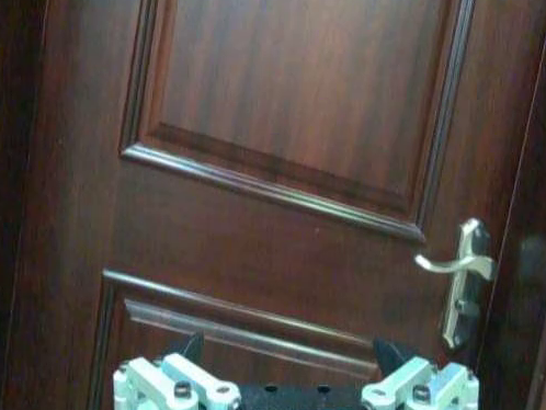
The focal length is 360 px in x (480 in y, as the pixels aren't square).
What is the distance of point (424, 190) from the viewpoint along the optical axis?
20.16 inches

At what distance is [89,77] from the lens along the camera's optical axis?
0.479 m

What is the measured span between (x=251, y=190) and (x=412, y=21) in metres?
0.285

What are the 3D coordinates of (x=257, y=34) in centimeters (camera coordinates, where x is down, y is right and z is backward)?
(-17.4, -2.2, -49.4)

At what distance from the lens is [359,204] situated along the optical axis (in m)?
0.508

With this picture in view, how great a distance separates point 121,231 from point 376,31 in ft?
1.346

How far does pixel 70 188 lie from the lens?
0.482 metres

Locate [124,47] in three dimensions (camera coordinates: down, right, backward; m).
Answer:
(-0.157, -0.199, -0.482)

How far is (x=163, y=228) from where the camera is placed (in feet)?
1.617

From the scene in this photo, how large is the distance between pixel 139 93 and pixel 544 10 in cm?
57.1

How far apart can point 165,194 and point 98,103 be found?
126 millimetres

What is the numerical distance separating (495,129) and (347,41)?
0.767 feet

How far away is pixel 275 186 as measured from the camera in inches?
19.70

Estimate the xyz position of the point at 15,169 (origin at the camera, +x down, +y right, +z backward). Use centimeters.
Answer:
(-3.4, -32.5, -44.7)

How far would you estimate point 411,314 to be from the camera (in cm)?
51.7

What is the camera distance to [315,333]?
0.510m

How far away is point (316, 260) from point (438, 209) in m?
0.184

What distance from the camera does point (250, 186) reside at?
49.8 centimetres
